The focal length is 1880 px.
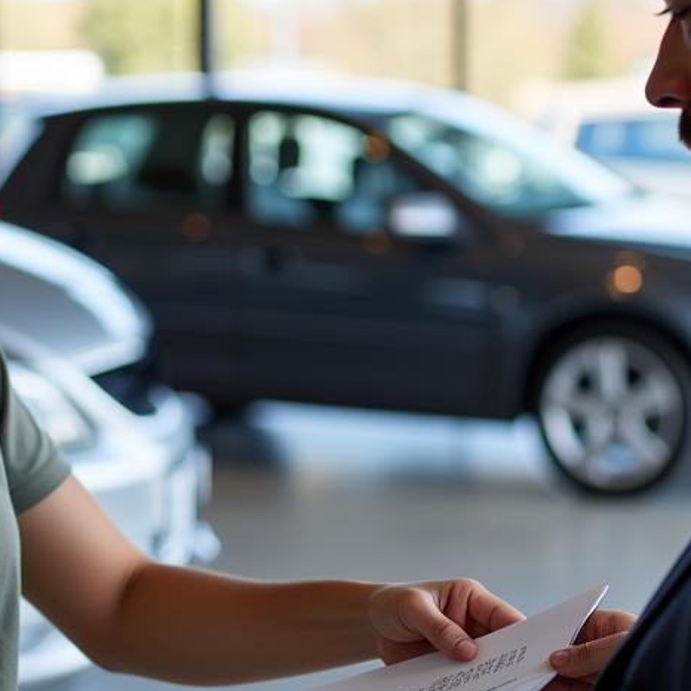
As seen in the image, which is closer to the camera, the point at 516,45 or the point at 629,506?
the point at 629,506

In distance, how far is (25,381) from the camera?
408cm

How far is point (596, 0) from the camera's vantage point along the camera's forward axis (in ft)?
38.9

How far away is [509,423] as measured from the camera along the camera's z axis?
7.48 m

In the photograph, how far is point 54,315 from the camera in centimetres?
443

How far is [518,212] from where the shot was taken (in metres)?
7.39

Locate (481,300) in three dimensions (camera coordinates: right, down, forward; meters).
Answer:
(0.52, -0.17, 7.30)

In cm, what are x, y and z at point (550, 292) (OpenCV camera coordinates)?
(78, -20, 722)

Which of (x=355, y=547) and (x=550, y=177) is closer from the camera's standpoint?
(x=355, y=547)

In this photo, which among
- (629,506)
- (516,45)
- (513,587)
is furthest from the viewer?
(516,45)

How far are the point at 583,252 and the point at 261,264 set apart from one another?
1.30 meters

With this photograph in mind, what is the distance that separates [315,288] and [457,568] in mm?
1788

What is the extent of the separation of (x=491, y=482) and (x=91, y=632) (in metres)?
5.63

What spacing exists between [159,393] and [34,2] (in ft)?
26.1

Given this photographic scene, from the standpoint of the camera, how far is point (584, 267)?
283 inches

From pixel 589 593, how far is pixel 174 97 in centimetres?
644

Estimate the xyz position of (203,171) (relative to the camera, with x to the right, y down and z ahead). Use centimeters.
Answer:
(-59, -72, 776)

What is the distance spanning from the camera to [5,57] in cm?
1219

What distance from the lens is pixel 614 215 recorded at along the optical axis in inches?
296

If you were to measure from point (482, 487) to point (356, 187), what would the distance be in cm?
129

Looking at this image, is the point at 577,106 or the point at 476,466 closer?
the point at 476,466

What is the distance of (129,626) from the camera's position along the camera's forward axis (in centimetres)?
192

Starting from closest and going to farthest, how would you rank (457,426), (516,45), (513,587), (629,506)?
(513,587), (629,506), (457,426), (516,45)
